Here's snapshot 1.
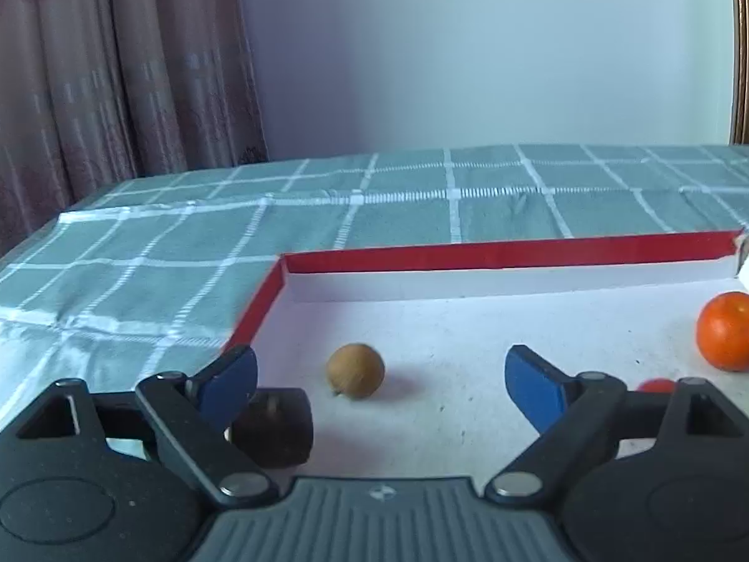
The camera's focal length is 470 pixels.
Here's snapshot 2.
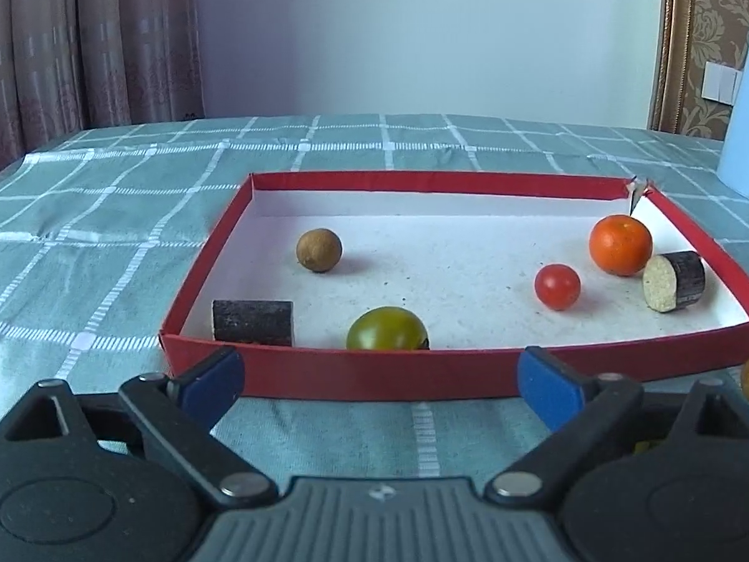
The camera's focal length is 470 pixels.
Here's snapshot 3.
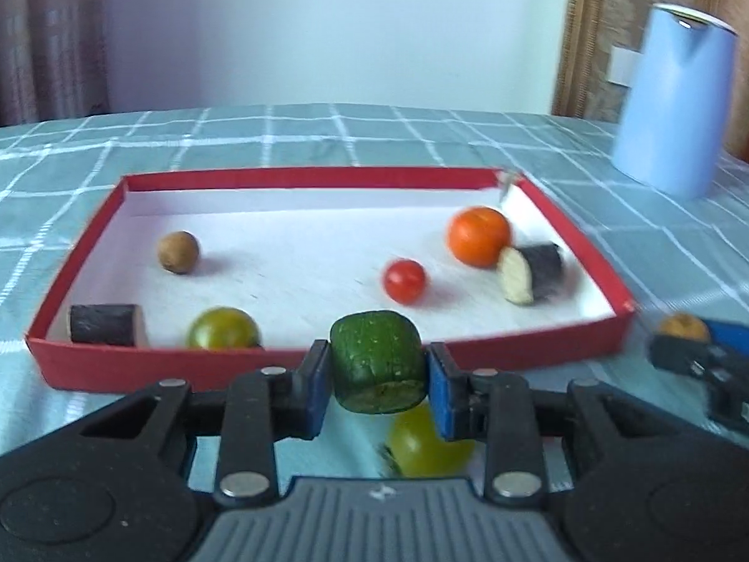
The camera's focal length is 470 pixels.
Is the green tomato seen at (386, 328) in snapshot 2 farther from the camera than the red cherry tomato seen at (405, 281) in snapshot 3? no
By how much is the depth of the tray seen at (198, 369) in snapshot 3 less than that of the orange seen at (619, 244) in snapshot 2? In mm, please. 87 millimeters
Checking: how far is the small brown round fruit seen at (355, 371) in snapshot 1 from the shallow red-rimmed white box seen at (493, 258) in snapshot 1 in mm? ~113 millimeters
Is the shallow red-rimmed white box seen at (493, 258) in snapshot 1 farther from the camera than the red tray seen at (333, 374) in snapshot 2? yes
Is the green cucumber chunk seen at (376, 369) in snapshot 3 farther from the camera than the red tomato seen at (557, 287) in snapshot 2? no
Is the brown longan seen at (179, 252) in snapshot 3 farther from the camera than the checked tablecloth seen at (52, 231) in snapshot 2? no
